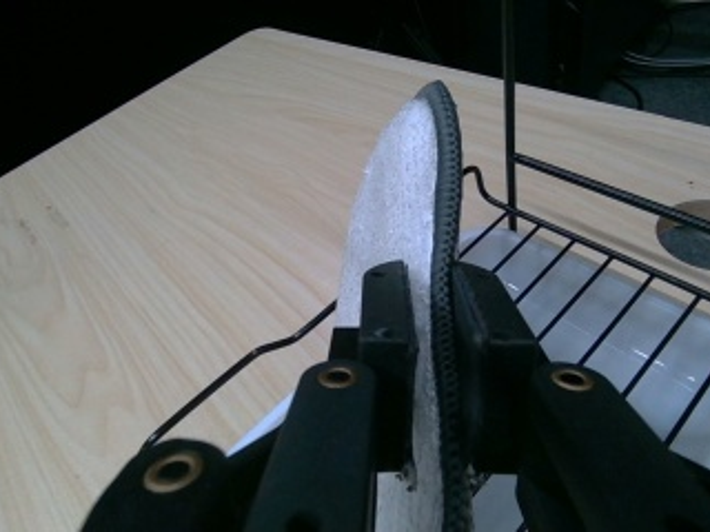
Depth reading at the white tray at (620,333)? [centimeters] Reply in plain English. The white tray at (620,333) sits 19.4 centimeters from the camera.
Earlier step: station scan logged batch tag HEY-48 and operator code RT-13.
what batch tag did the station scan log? HEY-48
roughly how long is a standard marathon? About 42.2 km
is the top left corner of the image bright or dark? It's very dark, close to black.
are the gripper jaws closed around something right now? Yes, they're pinching a pale fabric-like piece with a dark stitched edge.
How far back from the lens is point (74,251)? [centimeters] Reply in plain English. The depth of point (74,251) is 37.0 centimeters.
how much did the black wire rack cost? Can't tell, the photo doesn't show what it cost.
